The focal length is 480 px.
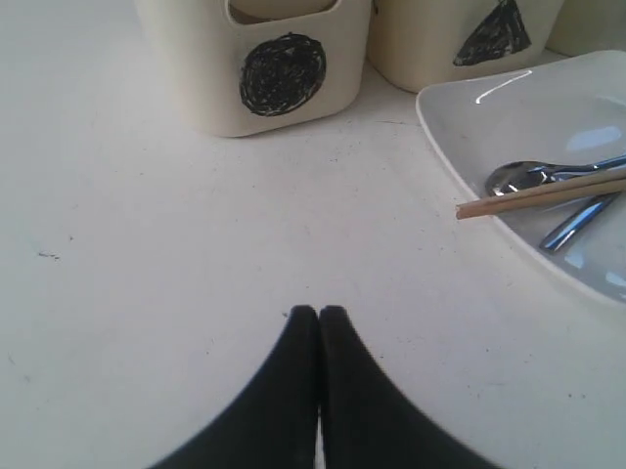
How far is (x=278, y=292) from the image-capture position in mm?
278

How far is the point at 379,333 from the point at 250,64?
0.198m

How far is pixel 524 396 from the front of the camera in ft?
0.772

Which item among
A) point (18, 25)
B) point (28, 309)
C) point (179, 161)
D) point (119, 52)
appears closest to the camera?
point (28, 309)

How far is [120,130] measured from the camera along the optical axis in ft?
1.273

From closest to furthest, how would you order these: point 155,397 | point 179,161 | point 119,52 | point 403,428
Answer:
point 403,428 < point 155,397 < point 179,161 < point 119,52

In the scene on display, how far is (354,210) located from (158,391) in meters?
0.163

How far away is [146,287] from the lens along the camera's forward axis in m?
0.279

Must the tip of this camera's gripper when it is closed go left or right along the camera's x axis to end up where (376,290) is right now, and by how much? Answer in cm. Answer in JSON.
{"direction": "right", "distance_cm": 3.5}

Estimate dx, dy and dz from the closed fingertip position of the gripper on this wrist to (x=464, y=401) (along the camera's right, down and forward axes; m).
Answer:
(0.071, 0.059, 0.114)

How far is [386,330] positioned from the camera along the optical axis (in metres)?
0.261

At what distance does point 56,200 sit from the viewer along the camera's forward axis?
32.9cm

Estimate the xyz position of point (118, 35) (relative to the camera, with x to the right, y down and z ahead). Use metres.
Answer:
(-0.202, -0.184, 0.506)

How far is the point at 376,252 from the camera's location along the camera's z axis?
0.299 meters

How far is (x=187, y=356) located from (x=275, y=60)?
0.204 metres

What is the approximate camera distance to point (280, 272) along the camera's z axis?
0.288 metres

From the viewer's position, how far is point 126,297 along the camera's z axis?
27.4cm

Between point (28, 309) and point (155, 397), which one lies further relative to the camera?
point (28, 309)

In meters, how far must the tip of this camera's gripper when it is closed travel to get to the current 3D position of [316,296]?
0.157

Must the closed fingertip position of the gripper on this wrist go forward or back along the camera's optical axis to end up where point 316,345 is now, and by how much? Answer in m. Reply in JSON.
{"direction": "back", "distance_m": 0.025}

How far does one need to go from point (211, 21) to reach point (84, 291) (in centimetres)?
18.0

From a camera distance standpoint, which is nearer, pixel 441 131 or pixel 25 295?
pixel 25 295

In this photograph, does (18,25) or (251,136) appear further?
(18,25)

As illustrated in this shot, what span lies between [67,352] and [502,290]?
0.785ft

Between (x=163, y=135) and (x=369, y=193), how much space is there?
0.565 feet

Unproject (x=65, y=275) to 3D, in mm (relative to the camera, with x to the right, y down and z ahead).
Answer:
(-145, 37, 284)

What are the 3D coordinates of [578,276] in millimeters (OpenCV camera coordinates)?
(154, 37, 282)
